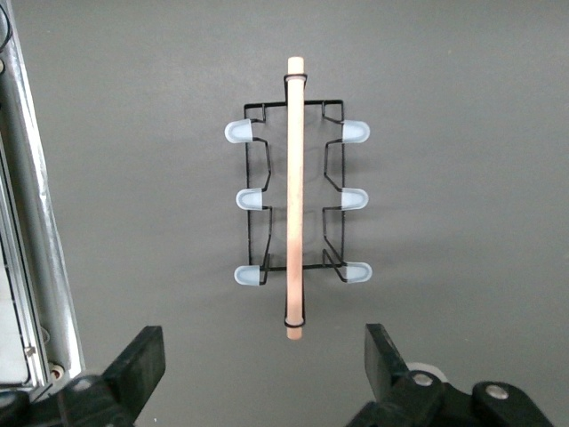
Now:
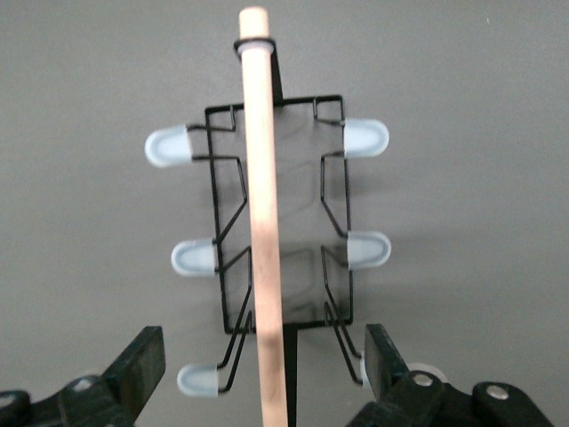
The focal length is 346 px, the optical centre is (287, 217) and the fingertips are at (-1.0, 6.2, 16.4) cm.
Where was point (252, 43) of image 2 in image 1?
[295, 76]
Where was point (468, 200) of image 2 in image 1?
[430, 181]
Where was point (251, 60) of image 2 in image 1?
[293, 88]
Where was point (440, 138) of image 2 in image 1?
[412, 134]
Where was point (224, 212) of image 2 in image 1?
[253, 180]
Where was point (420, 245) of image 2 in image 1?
[395, 211]
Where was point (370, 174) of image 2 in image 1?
[360, 158]
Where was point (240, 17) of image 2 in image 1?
[288, 62]
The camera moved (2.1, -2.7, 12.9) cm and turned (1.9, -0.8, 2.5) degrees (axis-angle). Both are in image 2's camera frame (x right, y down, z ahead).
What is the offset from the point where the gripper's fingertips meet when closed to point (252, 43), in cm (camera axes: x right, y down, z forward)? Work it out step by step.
Same point in image 1: (295, 76)
Lens distortion: small
Without the rotation = (295, 76) rotated by (-1.9, 0.8, -2.5) degrees = (294, 89)
Shift in y = 89 - 43 = 46 px
Pixels from centre = 89 - 217 = -128 px
Depth = (focal length * move down - pixels from centre * move ahead) / shift = (346 * (-2.7) - (-128) * 12.9) / 46 = (-934.2 - (-1651.2)) / 46 = 717 / 46 = 15.6 cm
Right of the camera = (x - centre x) * depth / focal length = (252 - 287) * 15.6 / 346 = -1.6 cm
Down from the camera = (y - centre y) * depth / focal length = (43 - 217) * 15.6 / 346 = -7.8 cm
From the fingertips = (right, down, depth) - fingertips = (-1.6, -7.8, 15.6) - (-1.0, 6.2, 16.4) = (-0.6, -14.0, -0.8) cm
Between the fingers? no
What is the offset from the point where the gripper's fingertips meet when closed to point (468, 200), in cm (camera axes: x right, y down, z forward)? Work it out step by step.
Same point in image 1: (430, 181)
Lens distortion: small
Without the rotation = (430, 181) rotated by (-1.9, 0.8, -2.5) degrees = (434, 186)
Shift in x = 434 - 468 = -34 px
Pixels from centre = 434 - 287 = 147 px
Depth = (focal length * move right - pixels from centre * move ahead) / shift = (346 * 2.1 - 147 * 12.9) / (-34) = (726.6 - 1896.3) / (-34) = -1169.7 / (-34) = 34.4 cm
Right of the camera = (x - centre x) * depth / focal length = (468 - 287) * 34.4 / 346 = 18.0 cm
Down from the camera = (y - centre y) * depth / focal length = (200 - 217) * 34.4 / 346 = -1.7 cm
From the fingertips = (right, down, depth) - fingertips = (18.0, -1.7, 34.4) - (-1.0, 6.2, 16.4) = (19.0, -7.9, 18.0) cm
Between the fingers? no
